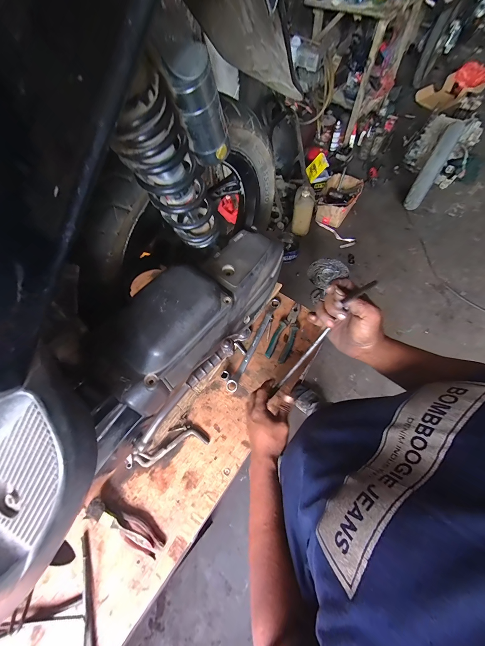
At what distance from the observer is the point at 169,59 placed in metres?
0.193

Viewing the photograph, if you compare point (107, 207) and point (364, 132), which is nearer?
point (107, 207)

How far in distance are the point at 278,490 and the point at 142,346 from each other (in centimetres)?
31.6

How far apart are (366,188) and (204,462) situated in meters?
2.100

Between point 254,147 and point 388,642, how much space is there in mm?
555

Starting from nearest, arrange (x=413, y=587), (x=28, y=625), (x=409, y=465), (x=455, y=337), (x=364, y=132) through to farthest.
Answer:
1. (x=413, y=587)
2. (x=409, y=465)
3. (x=28, y=625)
4. (x=455, y=337)
5. (x=364, y=132)

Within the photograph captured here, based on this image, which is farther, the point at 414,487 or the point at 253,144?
the point at 253,144

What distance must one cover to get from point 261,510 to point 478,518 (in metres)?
0.298

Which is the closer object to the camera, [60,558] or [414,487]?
[414,487]

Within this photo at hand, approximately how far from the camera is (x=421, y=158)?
160.7 centimetres

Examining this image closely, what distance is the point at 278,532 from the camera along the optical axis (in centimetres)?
35.6

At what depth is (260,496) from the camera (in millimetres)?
392

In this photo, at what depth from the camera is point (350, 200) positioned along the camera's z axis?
177.1cm

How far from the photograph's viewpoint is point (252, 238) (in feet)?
1.278

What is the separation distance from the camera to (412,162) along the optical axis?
65.80 inches

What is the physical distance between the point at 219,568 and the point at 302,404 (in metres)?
0.742

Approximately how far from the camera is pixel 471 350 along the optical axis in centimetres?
134.3

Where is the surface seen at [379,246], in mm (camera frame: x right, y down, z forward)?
(912, -510, 1672)

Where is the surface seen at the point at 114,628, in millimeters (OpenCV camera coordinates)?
(-235, 563, 464)

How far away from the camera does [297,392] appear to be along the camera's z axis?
4.135 feet

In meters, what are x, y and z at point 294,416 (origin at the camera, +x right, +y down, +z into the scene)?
(0.252, 0.453, 1.217)

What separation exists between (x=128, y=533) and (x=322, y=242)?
169.3 centimetres

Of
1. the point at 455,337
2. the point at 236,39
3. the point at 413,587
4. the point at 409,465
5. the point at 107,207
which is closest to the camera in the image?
the point at 413,587
